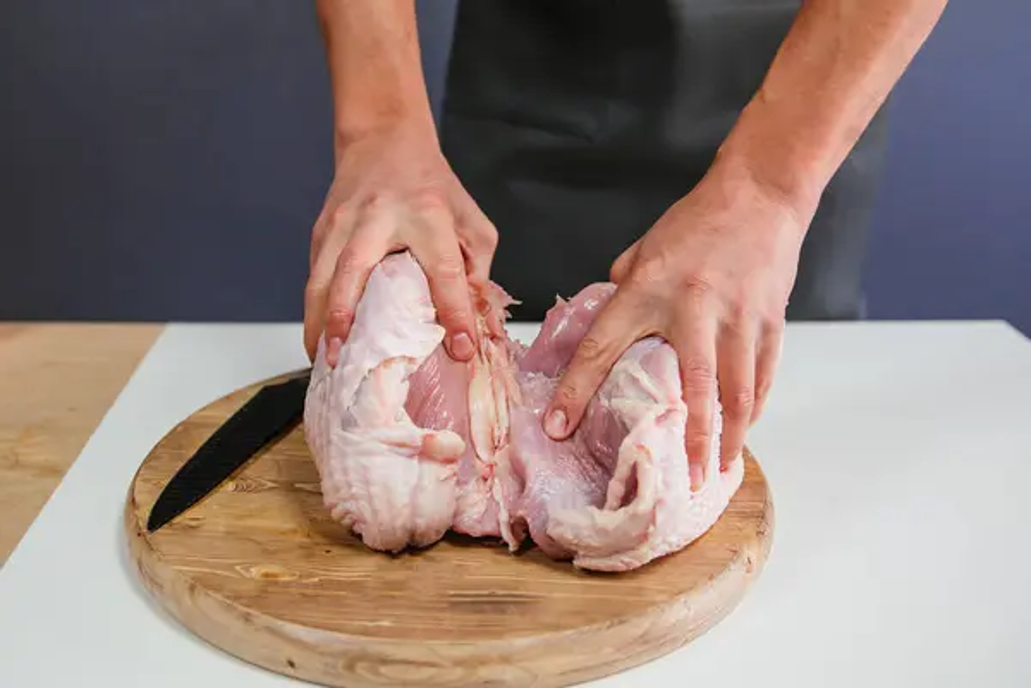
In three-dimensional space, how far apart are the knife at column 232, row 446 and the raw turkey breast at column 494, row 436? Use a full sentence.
The 3D distance between the knife at column 232, row 446 and the raw turkey breast at column 494, row 436 comes to 0.21 metres.
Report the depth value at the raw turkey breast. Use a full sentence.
The raw turkey breast lies at roughly 1.26 metres from the camera.
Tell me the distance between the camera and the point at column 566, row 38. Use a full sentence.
The point at column 566, row 38 has a depth from the camera of 1.66 metres.
